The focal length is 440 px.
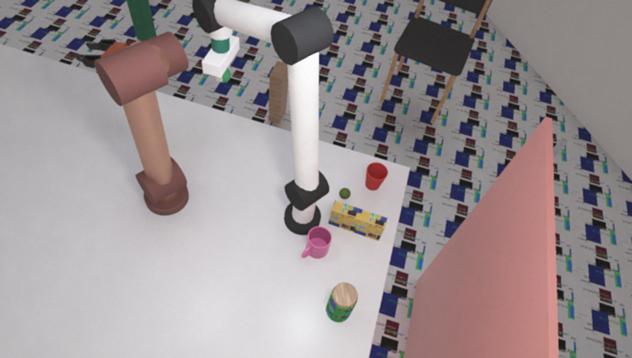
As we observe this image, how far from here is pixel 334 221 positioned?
4.732 feet

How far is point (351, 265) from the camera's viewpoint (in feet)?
4.56

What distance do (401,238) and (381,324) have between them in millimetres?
513

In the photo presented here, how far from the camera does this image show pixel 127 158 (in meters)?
1.53

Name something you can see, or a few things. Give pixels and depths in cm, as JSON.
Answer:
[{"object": "box", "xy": [357, 220], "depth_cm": 139.0}, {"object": "cup", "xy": [375, 173], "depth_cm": 156.3}, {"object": "mug", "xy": [318, 240], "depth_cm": 142.2}, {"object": "jar", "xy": [341, 302], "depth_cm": 117.6}]

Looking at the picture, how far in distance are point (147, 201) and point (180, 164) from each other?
0.19 m

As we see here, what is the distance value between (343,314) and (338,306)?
4.4 centimetres

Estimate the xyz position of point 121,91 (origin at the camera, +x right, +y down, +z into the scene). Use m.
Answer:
(-0.411, -0.185, 0.927)

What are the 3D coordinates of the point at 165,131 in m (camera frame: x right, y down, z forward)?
(-0.550, -0.173, 1.611)

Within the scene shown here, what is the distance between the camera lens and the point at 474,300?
4.650ft

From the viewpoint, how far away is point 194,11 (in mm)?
1167

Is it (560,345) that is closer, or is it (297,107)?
(297,107)

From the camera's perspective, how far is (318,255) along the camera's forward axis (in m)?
1.37

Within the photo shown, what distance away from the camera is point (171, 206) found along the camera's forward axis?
1400 millimetres

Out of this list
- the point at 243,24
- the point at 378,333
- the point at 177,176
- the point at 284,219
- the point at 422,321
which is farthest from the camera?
the point at 378,333

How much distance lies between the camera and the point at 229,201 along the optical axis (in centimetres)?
147.5

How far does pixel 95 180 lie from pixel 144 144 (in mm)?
447

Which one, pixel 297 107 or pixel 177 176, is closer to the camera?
pixel 297 107
